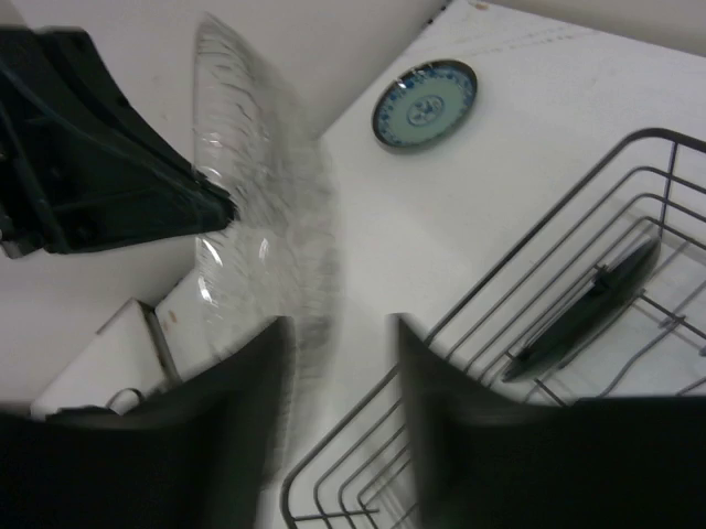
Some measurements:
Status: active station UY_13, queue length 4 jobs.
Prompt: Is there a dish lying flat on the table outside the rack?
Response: Yes, there is.

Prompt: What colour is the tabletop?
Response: The tabletop is white.

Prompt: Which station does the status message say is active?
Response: UY_13

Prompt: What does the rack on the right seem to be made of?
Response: It seems to be made of metal wire.

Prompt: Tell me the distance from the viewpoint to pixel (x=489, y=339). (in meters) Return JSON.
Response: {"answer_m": 0.421}

